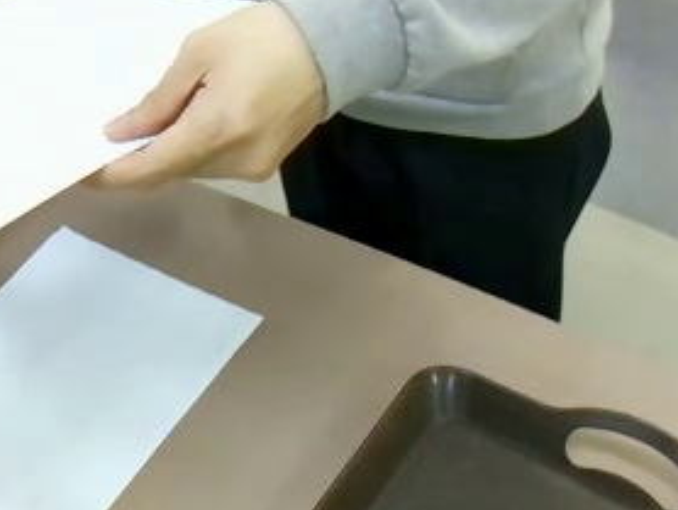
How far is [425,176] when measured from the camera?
0.793 metres

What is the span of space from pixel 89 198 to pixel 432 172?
0.993 feet

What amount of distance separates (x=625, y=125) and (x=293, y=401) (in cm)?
181.1

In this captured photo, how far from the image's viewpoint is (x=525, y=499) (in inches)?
19.70

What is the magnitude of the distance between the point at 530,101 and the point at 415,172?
14.1 centimetres

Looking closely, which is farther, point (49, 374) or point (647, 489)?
point (49, 374)

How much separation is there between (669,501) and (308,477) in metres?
0.223

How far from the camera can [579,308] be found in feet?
5.741

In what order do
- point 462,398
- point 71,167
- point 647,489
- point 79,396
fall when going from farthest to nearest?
point 79,396 → point 462,398 → point 647,489 → point 71,167

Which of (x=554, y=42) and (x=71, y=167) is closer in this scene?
(x=71, y=167)

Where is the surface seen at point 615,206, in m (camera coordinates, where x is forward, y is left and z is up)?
(1.951, -0.632, 0.125)

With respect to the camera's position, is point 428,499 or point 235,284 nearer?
point 428,499

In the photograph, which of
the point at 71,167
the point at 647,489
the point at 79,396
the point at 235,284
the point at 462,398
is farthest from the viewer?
the point at 235,284

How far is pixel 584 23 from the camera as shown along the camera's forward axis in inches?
26.16

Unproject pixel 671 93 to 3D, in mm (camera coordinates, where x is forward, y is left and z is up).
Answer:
(2239, -896, 452)

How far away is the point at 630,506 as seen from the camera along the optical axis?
49.1cm

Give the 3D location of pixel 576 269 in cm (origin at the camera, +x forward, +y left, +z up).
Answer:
(182.4, -50.4, -2.0)

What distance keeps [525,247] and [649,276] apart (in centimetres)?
106.6

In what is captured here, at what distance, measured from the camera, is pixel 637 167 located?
2041 mm

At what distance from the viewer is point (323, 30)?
1.439 ft

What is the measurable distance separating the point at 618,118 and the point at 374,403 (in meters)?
1.815

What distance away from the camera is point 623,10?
2.541m

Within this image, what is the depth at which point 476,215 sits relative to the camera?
2.663 ft
